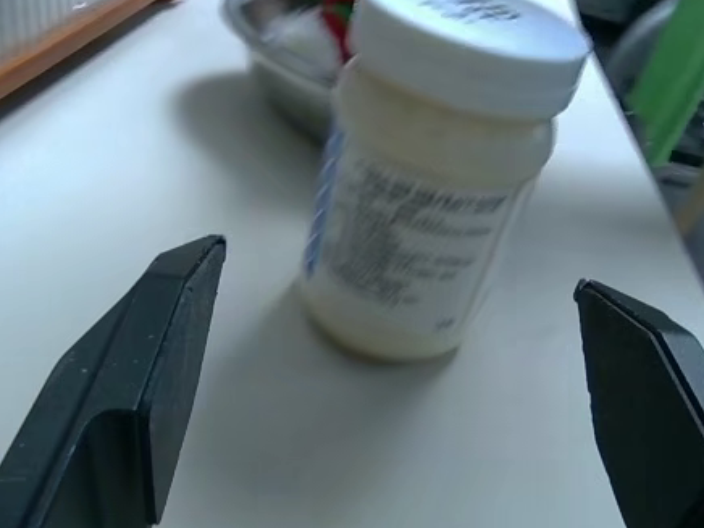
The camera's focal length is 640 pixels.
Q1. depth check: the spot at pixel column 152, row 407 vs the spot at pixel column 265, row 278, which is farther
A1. spot at pixel column 265, row 278

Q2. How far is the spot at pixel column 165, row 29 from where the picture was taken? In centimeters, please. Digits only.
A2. 39.8

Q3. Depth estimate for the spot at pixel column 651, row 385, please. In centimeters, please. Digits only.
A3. 8.5

